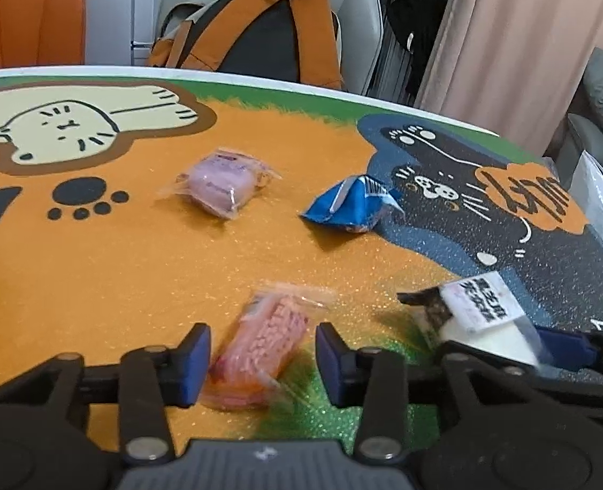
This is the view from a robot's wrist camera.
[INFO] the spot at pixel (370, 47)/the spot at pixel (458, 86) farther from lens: the spot at pixel (458, 86)
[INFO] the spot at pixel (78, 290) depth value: 6.9 inches
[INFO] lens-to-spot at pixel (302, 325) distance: 6.5 inches
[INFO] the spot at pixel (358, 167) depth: 12.2 inches
